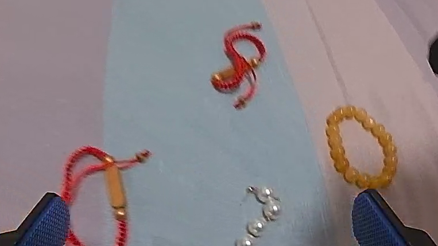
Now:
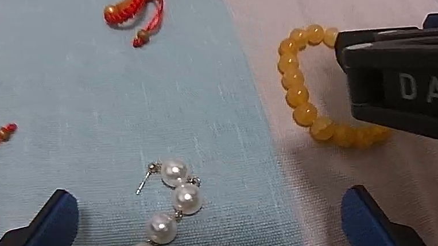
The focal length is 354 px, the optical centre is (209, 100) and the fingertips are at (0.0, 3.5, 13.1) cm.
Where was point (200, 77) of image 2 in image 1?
[278, 134]
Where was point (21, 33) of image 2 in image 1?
[141, 80]
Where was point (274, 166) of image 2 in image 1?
[322, 194]
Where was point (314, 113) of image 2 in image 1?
[348, 165]
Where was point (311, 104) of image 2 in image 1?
[346, 158]
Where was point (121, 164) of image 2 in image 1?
[229, 185]
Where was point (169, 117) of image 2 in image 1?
[259, 158]
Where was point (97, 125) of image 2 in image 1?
[210, 159]
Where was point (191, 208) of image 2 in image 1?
[276, 215]
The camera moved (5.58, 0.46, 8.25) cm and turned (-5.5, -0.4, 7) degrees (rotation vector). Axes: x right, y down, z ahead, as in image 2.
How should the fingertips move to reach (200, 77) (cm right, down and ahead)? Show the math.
In image 1: (278, 134)
Lens distortion: small
Corrected for the turn = (278, 134) rotated by (5.5, 0.4, -7) degrees = (282, 91)
Parallax in x = 282 - 200 = 82 px
Pixels from centre = 282 - 209 = 73 px
Depth = (focal length * move right - pixels from centre * move ahead) / parallax = (354 * 5.58 - 73 * 8.25) / 82 = (1975.32 - 602.25) / 82 = 1373.07 / 82 = 16.7 cm
Right of the camera = (x - centre x) * depth / focal length = (200 - 209) * 16.7 / 354 = -0.4 cm
Down from the camera = (y - centre y) * depth / focal length = (77 - 100) * 16.7 / 354 = -1.1 cm
Offset = (right, down, depth) - fingertips = (-0.4, -1.1, 16.7) - (0.0, 3.5, 13.1) = (-0.4, -4.6, 3.6) cm
If I closed now, would that point be between the fingertips? no
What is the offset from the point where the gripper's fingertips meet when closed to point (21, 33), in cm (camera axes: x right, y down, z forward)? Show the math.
In image 1: (141, 80)
Lens distortion: too large to triangulate
Estimated depth ≈ 17.8 cm
Right of the camera ≈ -10.7 cm
Down from the camera ≈ -3.8 cm
Offset = (right, down, depth) - fingertips = (-10.7, -3.8, 17.8) - (0.0, 3.5, 13.1) = (-10.7, -7.3, 4.7) cm
If I closed now, would that point be between the fingertips? no
